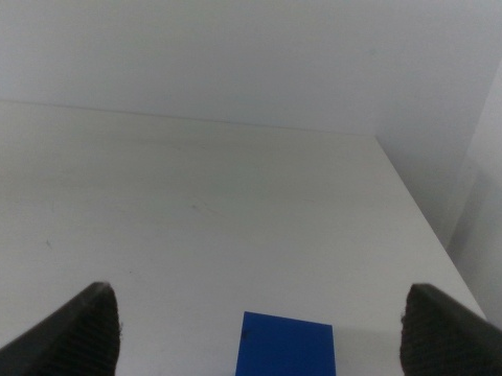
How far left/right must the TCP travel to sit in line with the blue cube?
Right by 0.7 inches
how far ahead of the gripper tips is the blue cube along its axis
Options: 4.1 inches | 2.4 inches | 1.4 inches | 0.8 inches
4.1 inches
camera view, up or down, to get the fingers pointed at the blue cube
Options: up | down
down
